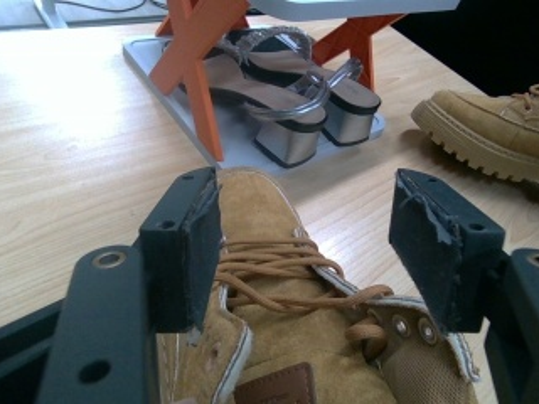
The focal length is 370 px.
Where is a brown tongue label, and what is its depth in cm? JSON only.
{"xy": [287, 386], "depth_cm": 14.4}
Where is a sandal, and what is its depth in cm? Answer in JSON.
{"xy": [273, 47], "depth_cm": 49.6}
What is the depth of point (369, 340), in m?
0.159
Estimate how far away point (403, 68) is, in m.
0.613
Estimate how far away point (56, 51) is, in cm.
40.3
